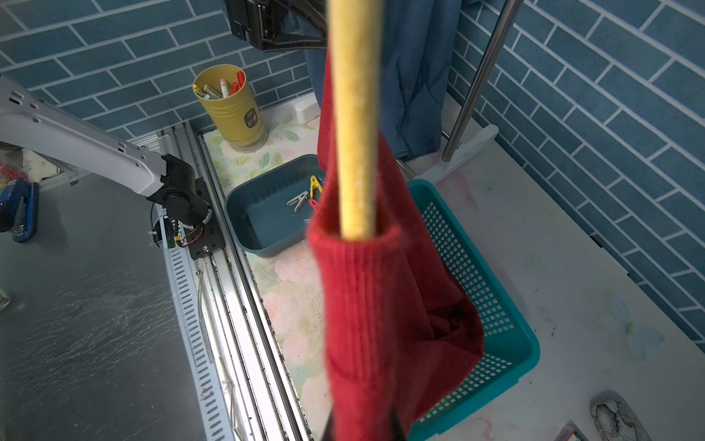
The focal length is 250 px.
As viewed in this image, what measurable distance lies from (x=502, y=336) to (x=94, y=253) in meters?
0.85

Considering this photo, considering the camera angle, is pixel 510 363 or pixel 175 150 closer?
pixel 510 363

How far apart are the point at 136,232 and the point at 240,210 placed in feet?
0.81

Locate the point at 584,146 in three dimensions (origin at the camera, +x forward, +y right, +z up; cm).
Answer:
(51.9, 48.0, 16.2)

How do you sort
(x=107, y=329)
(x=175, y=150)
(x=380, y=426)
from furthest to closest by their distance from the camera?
(x=175, y=150) → (x=107, y=329) → (x=380, y=426)

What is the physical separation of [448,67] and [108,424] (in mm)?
984

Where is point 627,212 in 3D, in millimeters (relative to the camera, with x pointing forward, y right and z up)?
(500, 549, 31)

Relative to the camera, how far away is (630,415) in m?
0.41

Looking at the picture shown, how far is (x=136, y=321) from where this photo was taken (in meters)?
0.49

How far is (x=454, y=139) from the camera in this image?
528 mm

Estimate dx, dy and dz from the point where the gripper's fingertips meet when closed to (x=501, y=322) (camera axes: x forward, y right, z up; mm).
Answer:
(333, 250, -100)

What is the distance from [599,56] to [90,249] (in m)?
1.08

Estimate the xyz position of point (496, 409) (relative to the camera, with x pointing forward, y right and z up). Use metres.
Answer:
(0.435, 0.246, -0.295)

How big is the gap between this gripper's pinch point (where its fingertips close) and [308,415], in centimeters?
42.7

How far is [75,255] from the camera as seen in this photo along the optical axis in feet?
1.79

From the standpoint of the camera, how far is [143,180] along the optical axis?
0.42 m

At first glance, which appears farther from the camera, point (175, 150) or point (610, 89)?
point (175, 150)

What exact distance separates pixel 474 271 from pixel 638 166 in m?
0.36

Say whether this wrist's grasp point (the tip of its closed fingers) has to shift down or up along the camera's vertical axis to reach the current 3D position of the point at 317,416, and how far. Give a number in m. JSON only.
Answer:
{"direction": "down", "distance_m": 0.253}

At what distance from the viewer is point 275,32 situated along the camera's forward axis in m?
0.25

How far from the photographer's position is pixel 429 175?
595 millimetres

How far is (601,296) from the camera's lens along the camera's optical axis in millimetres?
517

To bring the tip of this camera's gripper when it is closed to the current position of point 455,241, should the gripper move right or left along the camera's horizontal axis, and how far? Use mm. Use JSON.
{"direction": "right", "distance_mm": 190}

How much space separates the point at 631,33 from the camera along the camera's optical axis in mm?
397

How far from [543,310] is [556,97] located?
42.0cm

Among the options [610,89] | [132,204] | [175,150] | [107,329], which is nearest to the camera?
[610,89]

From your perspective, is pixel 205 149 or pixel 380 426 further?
pixel 205 149
